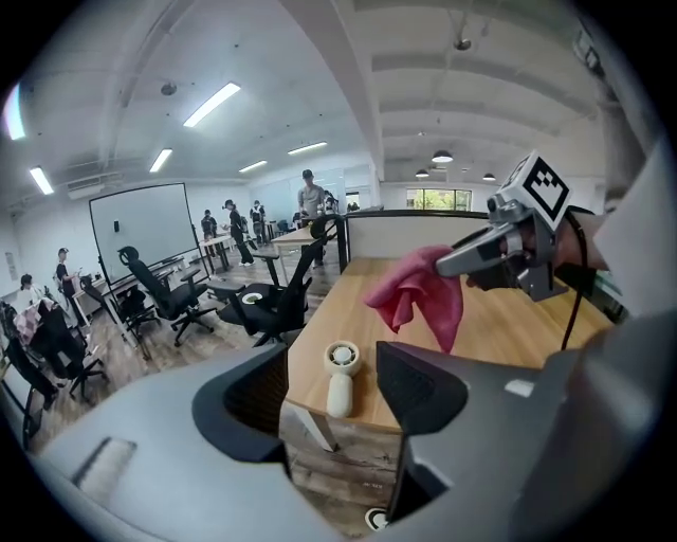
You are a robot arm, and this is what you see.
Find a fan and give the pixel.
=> (x=341, y=376)
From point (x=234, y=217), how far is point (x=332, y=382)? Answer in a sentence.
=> The distance is about 3.84 m.
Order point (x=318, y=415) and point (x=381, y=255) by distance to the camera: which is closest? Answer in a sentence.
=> Pretty sure it's point (x=318, y=415).
